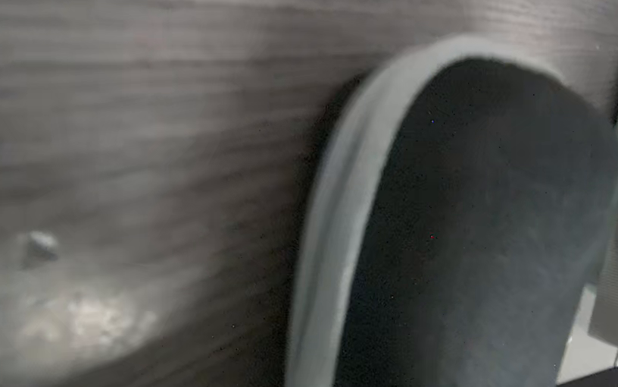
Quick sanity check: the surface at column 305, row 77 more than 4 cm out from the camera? yes
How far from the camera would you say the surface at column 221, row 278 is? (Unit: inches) Depth: 3.2 in.
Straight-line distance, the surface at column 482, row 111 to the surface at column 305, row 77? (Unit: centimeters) 2.8 cm
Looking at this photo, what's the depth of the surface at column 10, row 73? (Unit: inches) Estimated at 2.2 in.
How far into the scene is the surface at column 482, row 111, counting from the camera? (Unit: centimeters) Its depth is about 7.7 cm.
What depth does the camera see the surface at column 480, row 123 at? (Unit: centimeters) 7.6 cm from the camera.
